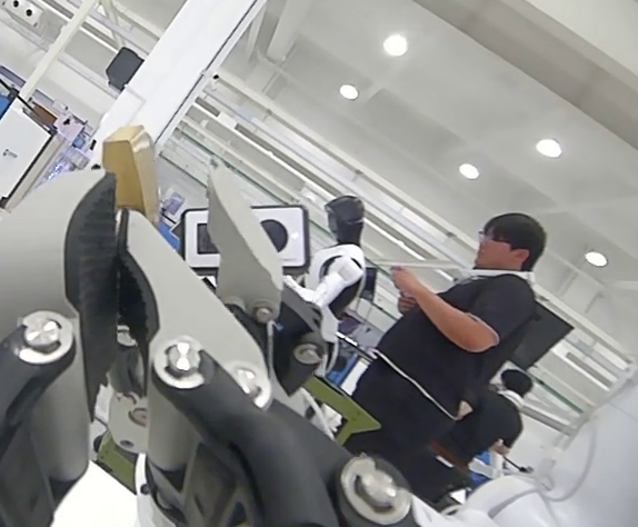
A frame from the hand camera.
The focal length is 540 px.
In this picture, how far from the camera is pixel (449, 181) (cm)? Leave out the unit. 773.1
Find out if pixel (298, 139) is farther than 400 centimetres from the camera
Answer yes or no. Yes.
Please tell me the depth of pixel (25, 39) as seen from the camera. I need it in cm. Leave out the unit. 595.6
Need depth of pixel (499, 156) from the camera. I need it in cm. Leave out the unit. 728.1
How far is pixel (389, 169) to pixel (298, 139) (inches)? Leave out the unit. 50.3
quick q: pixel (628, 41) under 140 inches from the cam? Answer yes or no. No.
